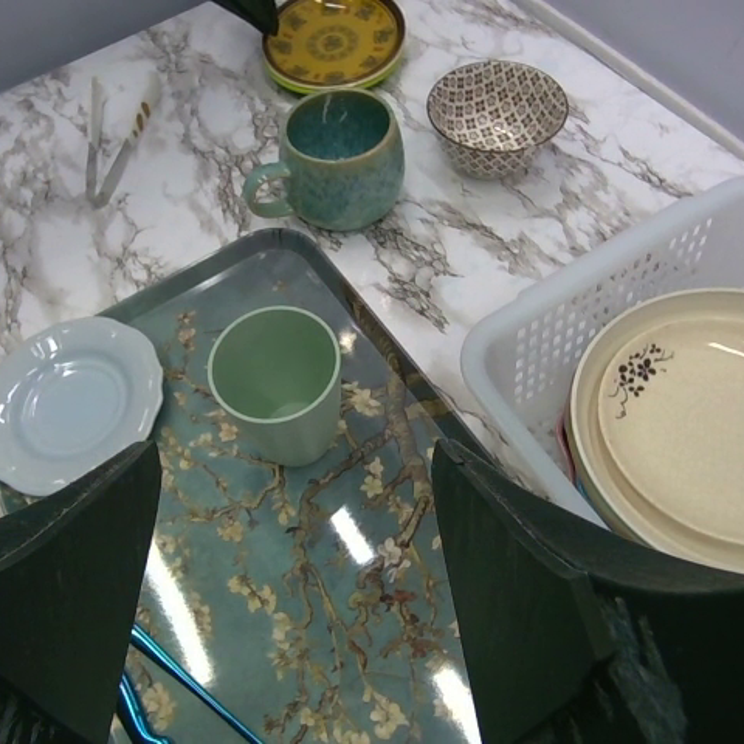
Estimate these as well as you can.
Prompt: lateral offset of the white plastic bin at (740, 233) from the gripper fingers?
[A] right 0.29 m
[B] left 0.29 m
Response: [A]

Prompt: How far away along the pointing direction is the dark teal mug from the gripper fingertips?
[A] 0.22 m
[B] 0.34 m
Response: [B]

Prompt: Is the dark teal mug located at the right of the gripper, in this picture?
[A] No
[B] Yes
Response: [B]

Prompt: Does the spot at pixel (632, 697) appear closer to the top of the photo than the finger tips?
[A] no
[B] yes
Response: [A]

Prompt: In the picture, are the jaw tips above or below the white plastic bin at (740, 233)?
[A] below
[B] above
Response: [A]

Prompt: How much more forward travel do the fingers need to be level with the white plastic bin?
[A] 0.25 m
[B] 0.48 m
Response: [A]

